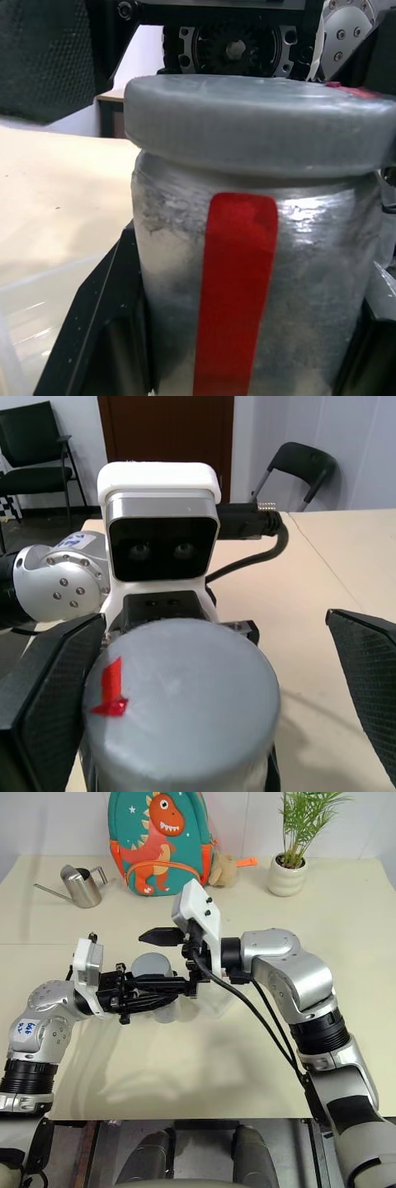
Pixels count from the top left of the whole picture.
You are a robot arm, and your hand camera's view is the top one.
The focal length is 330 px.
**In terms of distance from the camera, by what margin does point (62,202) exceed point (171,376)?**
By about 15.1 inches.

**Say which is more distant from the camera: point (328,361) or point (6,361).**
The more distant is point (6,361).

**Which one is deeper in the image, point (149,356) or point (60,244)?**
Point (60,244) is the more distant one.

**Tell me the distance from the viewpoint to point (189,373).**
Depth: 2.4 inches.

